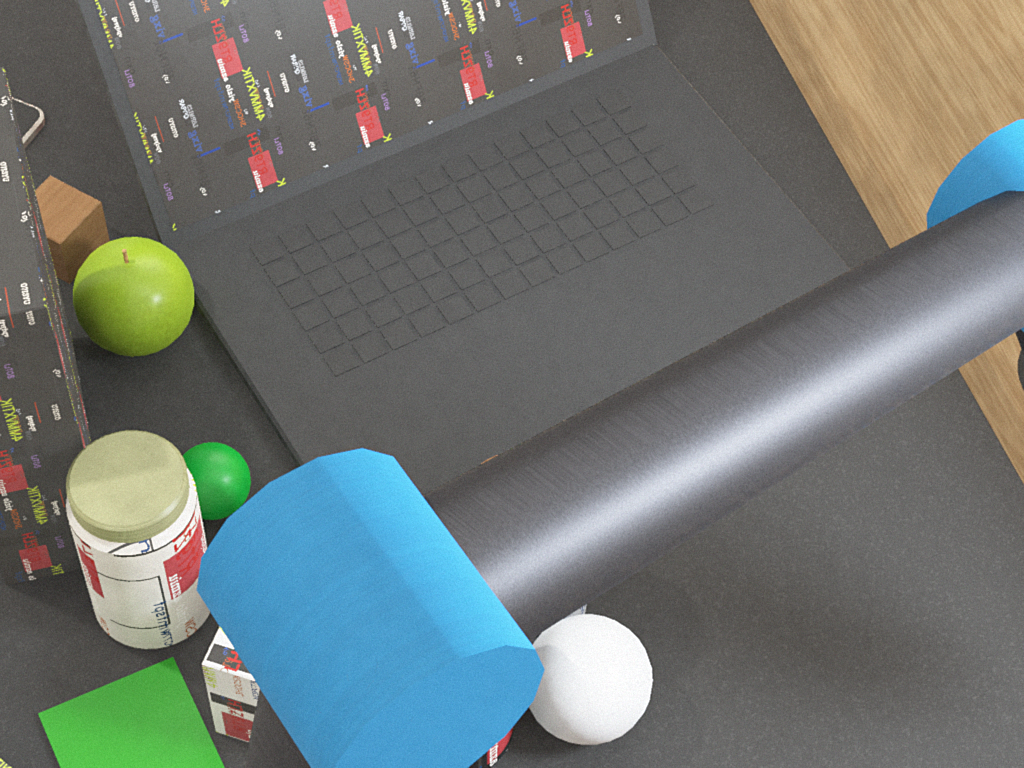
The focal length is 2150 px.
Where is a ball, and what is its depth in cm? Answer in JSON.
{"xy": [591, 680], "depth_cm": 107.8}
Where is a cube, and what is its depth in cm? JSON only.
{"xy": [70, 225], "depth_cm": 127.7}
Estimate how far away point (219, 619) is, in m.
0.559
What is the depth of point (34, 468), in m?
1.098
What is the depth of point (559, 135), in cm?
136.0
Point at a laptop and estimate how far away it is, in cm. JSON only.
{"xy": [442, 209], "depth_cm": 132.2}
